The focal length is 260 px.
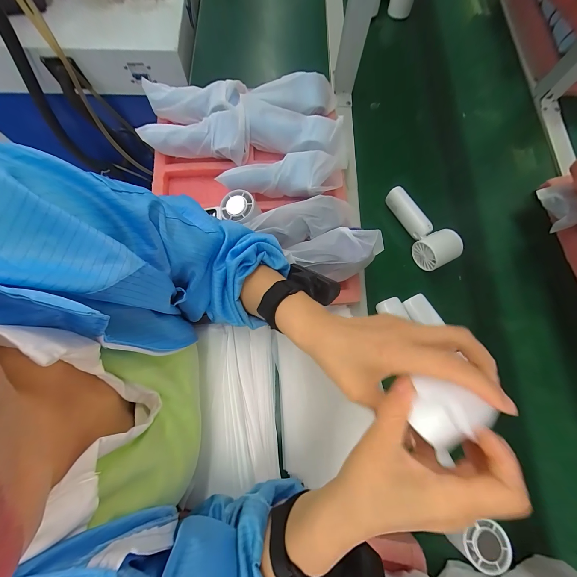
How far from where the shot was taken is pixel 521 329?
1.780ft

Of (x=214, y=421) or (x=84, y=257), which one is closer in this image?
(x=84, y=257)

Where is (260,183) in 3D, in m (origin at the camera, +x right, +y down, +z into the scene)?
(-0.045, -0.170, 0.419)

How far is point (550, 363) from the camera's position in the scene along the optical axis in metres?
0.49

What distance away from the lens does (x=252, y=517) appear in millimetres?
245

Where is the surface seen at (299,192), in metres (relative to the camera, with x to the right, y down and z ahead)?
(0.018, -0.161, 0.438)

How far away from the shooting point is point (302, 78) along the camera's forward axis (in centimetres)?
45.0

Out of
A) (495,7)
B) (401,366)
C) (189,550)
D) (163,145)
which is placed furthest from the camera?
(495,7)

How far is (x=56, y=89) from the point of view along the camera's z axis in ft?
1.85

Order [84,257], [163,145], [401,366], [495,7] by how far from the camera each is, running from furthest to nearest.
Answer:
[495,7] > [163,145] > [401,366] > [84,257]

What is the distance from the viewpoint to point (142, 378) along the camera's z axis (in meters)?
0.24

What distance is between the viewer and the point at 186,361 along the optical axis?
0.30m

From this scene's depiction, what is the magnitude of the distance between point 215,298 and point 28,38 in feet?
2.14

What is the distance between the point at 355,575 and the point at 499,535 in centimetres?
22.1

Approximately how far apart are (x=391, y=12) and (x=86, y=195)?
836 millimetres

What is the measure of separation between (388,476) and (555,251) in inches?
22.03

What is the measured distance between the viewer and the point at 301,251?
14.96 inches

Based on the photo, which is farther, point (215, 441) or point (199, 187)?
point (199, 187)

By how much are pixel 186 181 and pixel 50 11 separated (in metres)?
0.50

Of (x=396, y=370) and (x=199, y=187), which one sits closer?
(x=396, y=370)

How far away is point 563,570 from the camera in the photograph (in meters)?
0.32

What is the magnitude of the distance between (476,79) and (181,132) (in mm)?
868

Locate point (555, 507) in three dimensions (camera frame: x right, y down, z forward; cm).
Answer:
(44.7, 36.8, 43.5)
